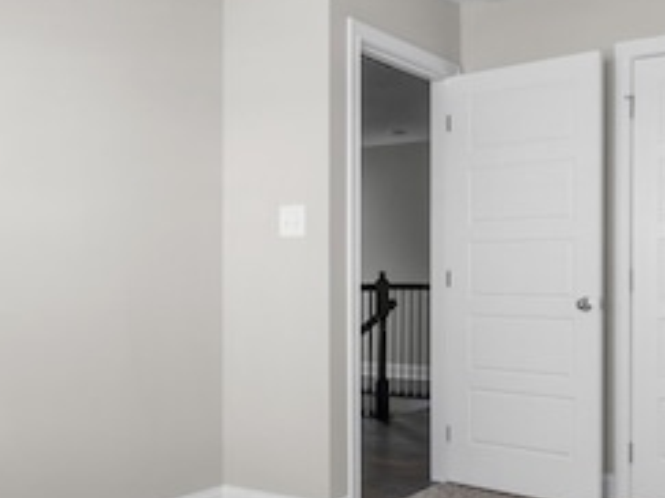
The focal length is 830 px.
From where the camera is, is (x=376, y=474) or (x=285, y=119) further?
(x=376, y=474)

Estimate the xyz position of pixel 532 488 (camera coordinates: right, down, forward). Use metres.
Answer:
(0.93, 1.11, 3.76)

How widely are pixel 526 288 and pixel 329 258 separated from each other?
1024 millimetres

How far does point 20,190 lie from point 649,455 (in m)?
2.82

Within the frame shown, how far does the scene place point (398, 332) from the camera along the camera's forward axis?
27.0ft

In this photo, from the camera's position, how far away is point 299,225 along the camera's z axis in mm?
3455

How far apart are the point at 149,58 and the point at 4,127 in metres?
0.71

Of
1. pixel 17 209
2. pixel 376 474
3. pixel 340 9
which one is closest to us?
pixel 17 209

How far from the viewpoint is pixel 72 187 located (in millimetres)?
3117

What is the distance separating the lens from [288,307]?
3.48 metres

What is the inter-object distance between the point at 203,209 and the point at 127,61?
0.68m

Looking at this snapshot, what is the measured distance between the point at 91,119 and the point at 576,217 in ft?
6.85

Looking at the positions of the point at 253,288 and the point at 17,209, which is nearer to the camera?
the point at 17,209

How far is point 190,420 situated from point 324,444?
1.95 ft

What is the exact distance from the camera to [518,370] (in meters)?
3.83

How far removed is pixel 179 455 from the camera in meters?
3.47

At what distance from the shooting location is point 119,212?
3.27 m

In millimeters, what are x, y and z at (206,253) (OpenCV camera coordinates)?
(-532, 19, 3625)

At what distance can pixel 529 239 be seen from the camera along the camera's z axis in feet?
12.5

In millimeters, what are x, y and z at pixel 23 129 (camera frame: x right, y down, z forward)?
(-1059, -410, 2964)

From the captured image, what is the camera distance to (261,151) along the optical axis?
3593 mm

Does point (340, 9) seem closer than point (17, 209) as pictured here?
No

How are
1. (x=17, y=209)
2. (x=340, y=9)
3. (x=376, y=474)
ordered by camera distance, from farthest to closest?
1. (x=376, y=474)
2. (x=340, y=9)
3. (x=17, y=209)
